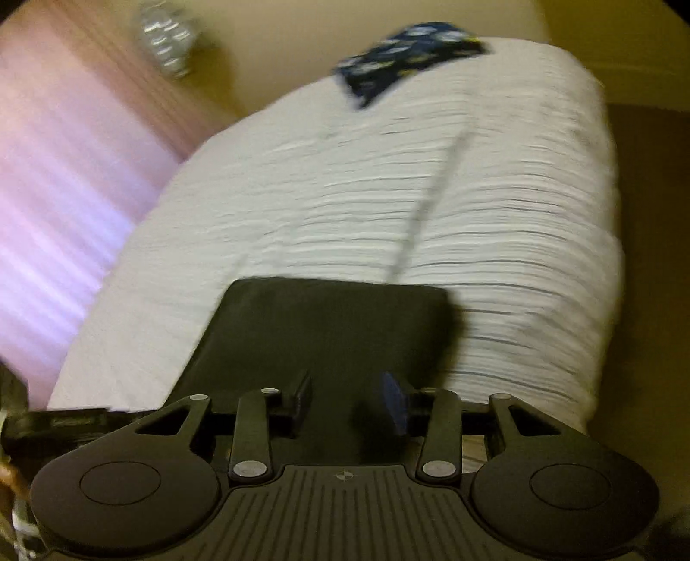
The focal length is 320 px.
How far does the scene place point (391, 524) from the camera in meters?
0.044

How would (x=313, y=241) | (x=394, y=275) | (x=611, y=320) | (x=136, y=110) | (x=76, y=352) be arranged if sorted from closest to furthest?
(x=611, y=320) → (x=394, y=275) → (x=313, y=241) → (x=76, y=352) → (x=136, y=110)

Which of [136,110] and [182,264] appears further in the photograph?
[136,110]

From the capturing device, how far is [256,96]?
1.862 meters

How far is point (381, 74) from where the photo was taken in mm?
508

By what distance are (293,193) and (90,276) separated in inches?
63.58

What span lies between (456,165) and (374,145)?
0.162 meters

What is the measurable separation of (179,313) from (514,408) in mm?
525

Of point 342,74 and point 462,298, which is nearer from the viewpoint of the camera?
point 462,298

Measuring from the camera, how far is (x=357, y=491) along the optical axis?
53mm

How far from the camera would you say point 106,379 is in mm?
547

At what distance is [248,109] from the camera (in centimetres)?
195.5

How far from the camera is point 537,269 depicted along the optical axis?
193mm

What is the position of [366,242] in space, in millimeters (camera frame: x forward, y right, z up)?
(325, 21, 59)

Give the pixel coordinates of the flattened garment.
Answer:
[328, 328]

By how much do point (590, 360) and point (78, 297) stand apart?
6.586 feet

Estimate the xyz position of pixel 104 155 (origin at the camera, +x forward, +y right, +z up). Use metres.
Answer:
(1.324, -1.401, 0.834)

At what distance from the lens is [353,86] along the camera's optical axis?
1.799 feet
